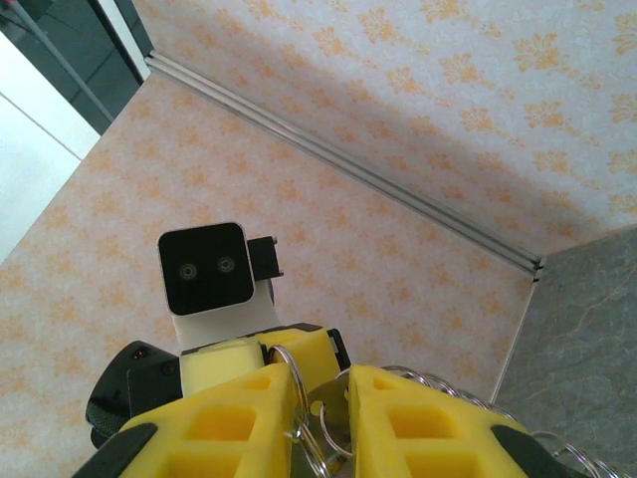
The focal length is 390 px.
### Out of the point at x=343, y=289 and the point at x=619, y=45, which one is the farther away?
My answer is the point at x=343, y=289.

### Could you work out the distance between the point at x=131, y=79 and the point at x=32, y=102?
Just about 950 mm.

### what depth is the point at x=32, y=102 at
I'd say 1873 mm.

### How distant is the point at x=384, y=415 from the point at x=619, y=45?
My estimate is 472 mm.

